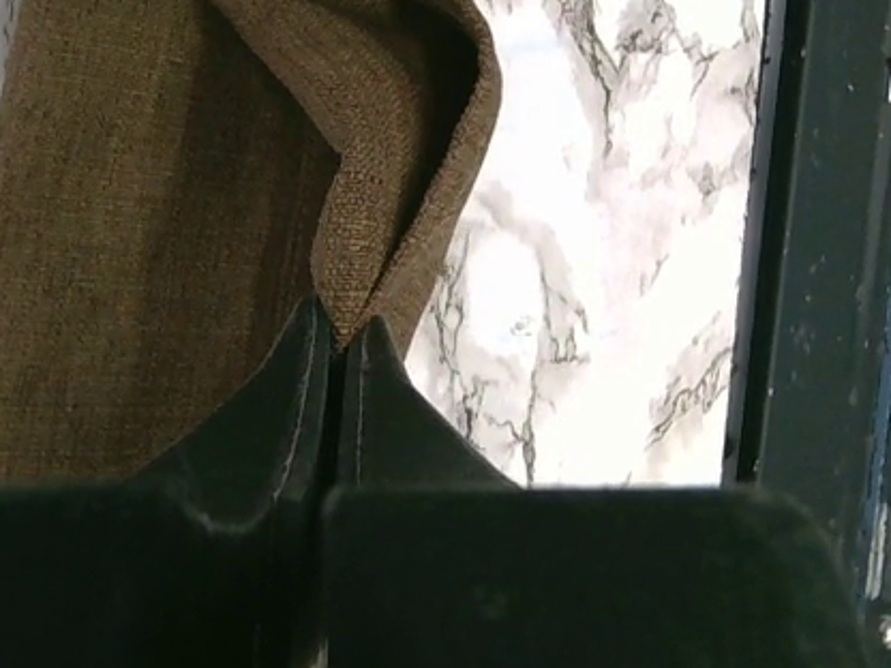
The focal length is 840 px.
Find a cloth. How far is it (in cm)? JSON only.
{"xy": [249, 101], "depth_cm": 18.4}
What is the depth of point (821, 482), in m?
0.296
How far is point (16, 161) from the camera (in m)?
0.165
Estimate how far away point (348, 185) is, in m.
0.143
